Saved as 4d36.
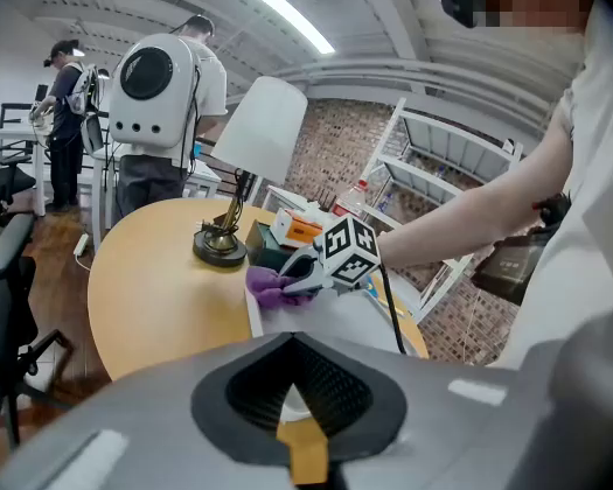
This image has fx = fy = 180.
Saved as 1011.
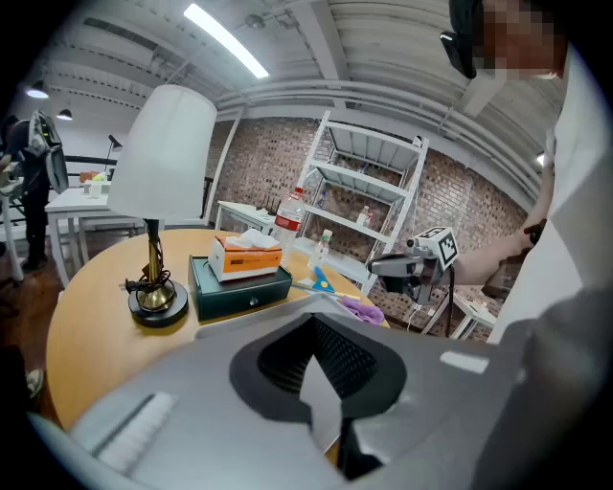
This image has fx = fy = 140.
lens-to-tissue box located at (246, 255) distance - 30 centimeters
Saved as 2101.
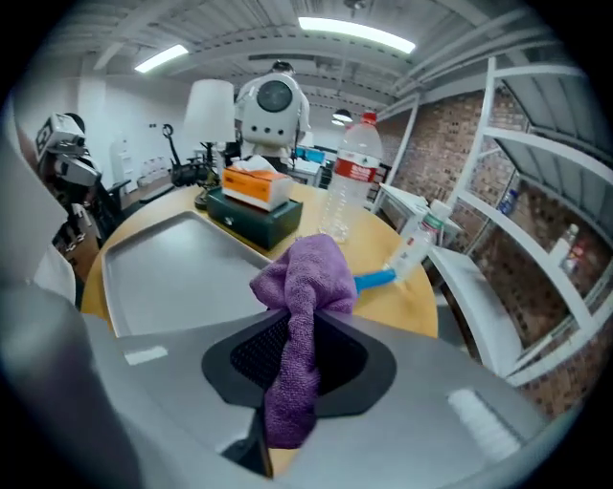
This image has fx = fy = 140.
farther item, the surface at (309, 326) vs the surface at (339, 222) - the surface at (339, 222)
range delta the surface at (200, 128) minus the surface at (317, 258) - 15 centimeters
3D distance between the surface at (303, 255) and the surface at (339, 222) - 28 centimeters
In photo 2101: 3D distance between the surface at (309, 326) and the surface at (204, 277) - 22 centimeters
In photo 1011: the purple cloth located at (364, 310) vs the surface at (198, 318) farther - the purple cloth located at (364, 310)
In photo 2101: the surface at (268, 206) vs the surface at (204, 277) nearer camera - the surface at (204, 277)
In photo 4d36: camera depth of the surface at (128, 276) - 20 centimeters
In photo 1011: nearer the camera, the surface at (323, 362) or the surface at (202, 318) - the surface at (323, 362)
